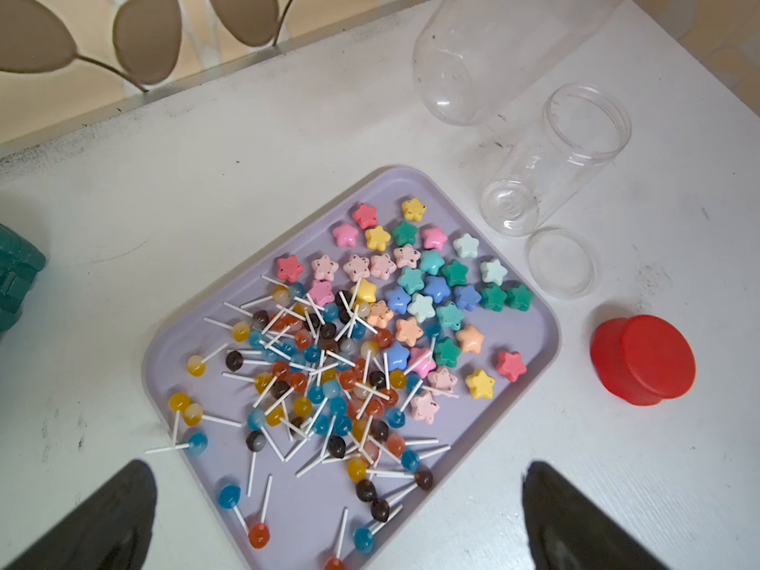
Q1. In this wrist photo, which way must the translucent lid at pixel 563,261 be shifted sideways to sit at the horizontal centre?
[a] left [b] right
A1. [a] left

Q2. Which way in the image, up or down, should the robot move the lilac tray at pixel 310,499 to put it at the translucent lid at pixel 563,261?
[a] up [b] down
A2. [a] up

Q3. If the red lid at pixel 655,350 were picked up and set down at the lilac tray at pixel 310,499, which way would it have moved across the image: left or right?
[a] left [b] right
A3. [a] left

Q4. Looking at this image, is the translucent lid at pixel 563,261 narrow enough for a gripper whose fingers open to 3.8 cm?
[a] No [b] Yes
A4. [a] No

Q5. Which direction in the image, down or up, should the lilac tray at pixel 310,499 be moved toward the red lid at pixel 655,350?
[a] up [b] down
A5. [a] up

